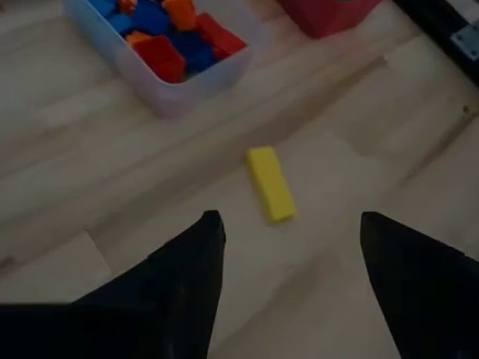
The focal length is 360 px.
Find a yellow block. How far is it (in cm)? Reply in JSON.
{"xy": [271, 184], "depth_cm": 33.7}
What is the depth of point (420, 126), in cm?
45.3
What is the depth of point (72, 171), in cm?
29.9
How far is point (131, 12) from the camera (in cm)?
34.8
